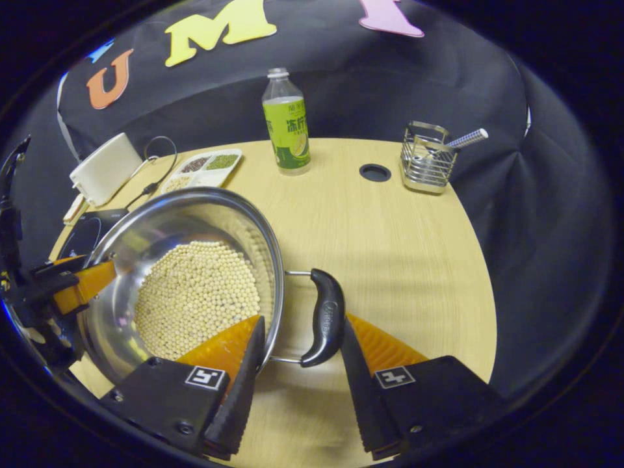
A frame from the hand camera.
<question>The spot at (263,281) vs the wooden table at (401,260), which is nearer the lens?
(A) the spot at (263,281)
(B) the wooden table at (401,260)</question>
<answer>A</answer>
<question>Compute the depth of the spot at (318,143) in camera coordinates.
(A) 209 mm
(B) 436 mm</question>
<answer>B</answer>
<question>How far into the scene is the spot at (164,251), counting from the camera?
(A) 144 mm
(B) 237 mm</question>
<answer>B</answer>
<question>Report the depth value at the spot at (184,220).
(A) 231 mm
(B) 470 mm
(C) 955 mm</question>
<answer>A</answer>
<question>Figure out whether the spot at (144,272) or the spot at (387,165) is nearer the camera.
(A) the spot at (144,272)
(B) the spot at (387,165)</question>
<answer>A</answer>
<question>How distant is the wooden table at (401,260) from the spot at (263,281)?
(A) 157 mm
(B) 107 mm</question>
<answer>A</answer>
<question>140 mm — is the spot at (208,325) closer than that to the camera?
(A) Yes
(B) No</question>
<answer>B</answer>
